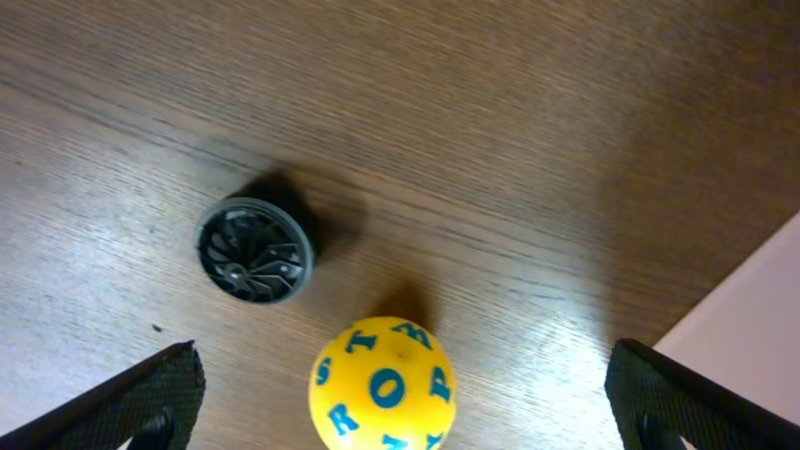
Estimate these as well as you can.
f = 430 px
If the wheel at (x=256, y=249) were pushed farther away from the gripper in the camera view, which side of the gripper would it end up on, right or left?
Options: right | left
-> left
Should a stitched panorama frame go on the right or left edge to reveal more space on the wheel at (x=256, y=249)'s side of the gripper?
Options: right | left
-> left
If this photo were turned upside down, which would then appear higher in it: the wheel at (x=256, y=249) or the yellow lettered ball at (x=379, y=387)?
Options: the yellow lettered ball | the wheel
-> the yellow lettered ball
